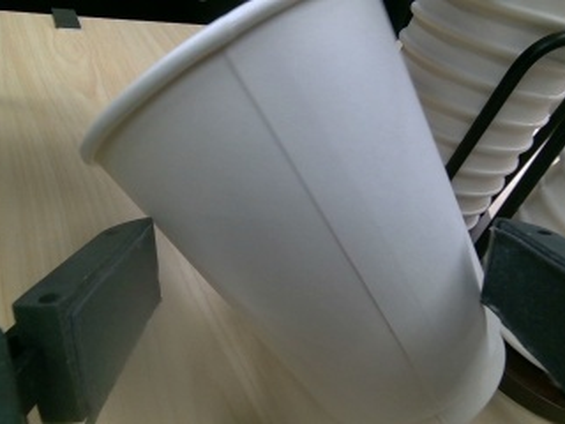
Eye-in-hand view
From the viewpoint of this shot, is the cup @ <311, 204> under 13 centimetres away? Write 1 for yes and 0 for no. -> 1
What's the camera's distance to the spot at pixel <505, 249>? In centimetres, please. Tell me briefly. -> In camera coordinates, the spot at pixel <505, 249> has a depth of 8.3 centimetres.
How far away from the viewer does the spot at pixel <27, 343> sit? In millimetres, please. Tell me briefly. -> Relative to the camera, the spot at pixel <27, 343> sits at a depth of 61 millimetres.
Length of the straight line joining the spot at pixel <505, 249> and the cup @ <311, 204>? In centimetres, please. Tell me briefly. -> A string stretched from the spot at pixel <505, 249> to the cup @ <311, 204> would measure 4.7 centimetres.
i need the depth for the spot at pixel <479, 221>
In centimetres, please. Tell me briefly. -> The spot at pixel <479, 221> appears at a camera distance of 21.6 centimetres.
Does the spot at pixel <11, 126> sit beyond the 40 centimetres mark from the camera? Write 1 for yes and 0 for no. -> 0
